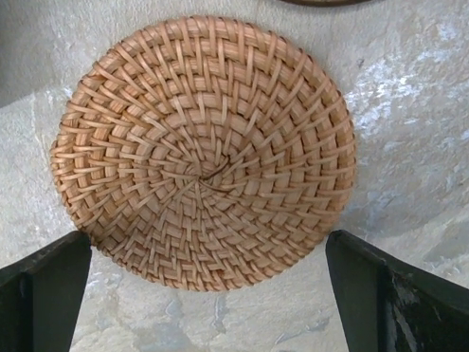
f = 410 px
### What's the straight-line gap from fingertip to the tan woven coaster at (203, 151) in centimeters?
3.5

